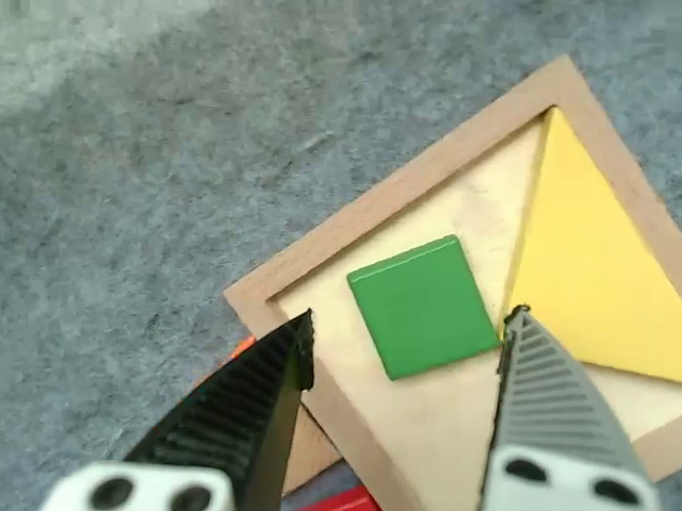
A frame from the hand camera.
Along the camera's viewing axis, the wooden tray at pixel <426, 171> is 135 millimeters out.
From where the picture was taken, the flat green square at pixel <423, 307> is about 142 millimeters away.
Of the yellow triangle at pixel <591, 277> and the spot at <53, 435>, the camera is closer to the yellow triangle at pixel <591, 277>.
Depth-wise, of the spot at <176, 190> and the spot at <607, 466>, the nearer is the spot at <607, 466>.
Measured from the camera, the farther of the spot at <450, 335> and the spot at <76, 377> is the spot at <76, 377>.
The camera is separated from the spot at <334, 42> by 141 millimeters.
